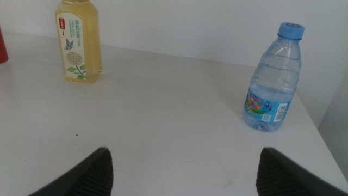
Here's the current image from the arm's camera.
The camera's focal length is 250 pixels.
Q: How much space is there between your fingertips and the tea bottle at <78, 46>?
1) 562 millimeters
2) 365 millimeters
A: 2) 365 millimeters
